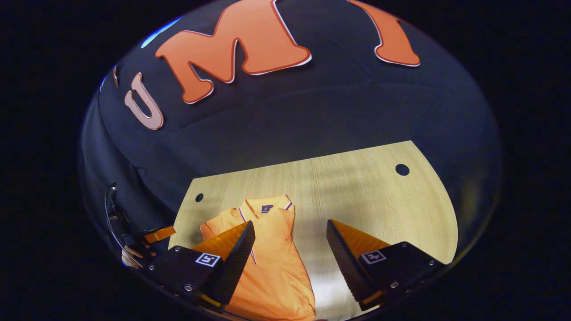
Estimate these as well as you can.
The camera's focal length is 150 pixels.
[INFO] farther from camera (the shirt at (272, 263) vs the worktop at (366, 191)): the worktop
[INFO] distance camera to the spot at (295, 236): 349 mm
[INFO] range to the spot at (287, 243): 332 mm
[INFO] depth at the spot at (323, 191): 432 mm
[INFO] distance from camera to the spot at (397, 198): 318 mm
